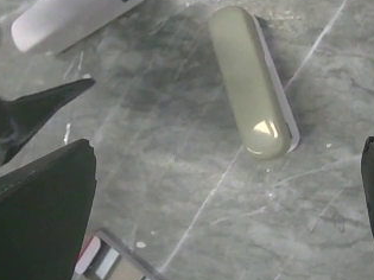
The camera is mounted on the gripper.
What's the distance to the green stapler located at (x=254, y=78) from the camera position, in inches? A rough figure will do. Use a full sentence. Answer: The depth of the green stapler located at (x=254, y=78) is 12 inches.
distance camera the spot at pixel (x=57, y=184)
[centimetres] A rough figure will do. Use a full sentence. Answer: Looking through the camera, the spot at pixel (x=57, y=184) is about 13 centimetres away.
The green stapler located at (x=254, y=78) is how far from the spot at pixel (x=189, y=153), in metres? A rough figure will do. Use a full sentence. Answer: As the crow flies, the spot at pixel (x=189, y=153) to the green stapler located at (x=254, y=78) is 0.10 metres.
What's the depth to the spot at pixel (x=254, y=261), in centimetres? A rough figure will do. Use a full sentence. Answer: Measured from the camera, the spot at pixel (x=254, y=261) is 36 centimetres away.
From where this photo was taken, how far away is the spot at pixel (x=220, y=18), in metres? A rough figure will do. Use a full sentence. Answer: The range from the camera to the spot at pixel (x=220, y=18) is 0.30 metres.
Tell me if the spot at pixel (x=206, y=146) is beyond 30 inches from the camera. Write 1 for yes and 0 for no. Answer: 0
